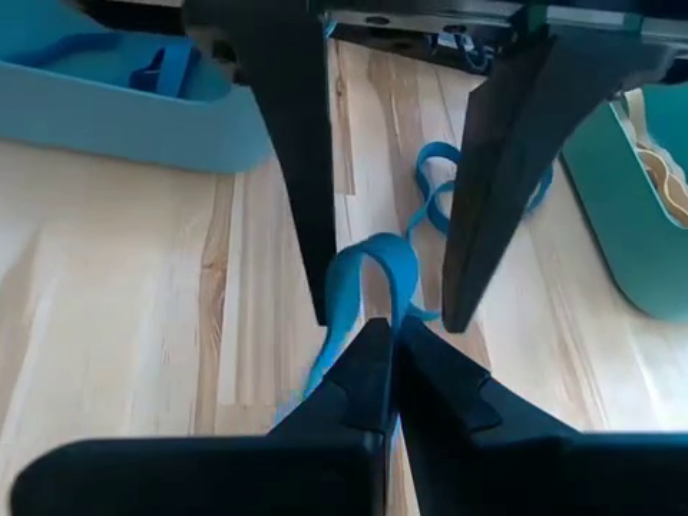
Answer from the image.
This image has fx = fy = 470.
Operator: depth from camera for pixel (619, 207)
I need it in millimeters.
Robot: Close to 368 millimeters.
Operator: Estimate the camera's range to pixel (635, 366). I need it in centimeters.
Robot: Around 34.8 centimeters.
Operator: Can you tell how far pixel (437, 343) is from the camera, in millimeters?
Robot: Approximately 89 millimeters.
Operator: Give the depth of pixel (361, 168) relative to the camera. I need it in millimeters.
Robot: Close to 362 millimeters.
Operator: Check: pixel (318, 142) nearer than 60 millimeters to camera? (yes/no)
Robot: No
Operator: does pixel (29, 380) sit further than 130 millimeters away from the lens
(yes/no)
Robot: Yes
